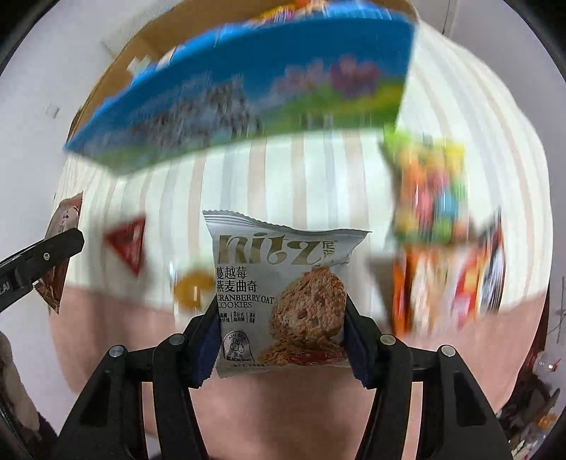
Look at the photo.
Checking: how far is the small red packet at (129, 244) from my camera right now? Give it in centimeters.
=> 19.5 cm.
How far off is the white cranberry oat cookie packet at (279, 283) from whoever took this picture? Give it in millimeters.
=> 98 mm.
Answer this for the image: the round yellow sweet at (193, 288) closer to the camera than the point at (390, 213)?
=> No.
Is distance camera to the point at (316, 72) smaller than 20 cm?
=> Yes.
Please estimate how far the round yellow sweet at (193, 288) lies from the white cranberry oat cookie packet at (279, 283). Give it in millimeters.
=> 102 mm.
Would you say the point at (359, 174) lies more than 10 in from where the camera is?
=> No.
